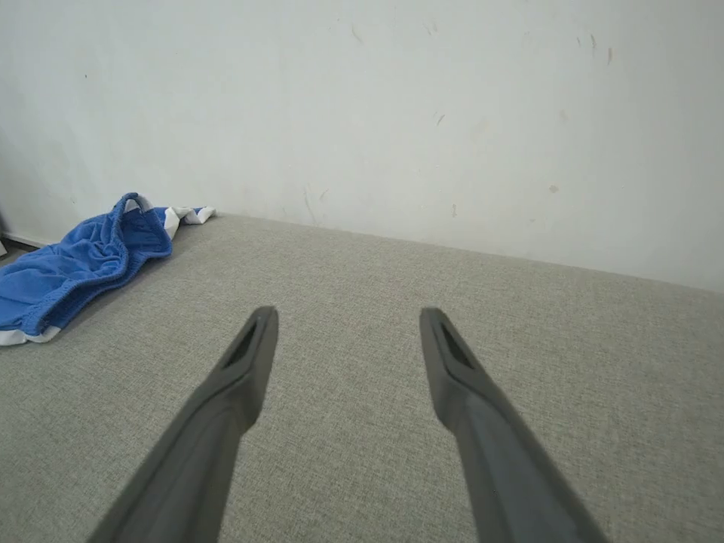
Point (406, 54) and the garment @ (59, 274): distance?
46.7 cm
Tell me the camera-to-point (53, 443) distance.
23.4 cm
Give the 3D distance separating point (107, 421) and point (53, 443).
3.6 cm
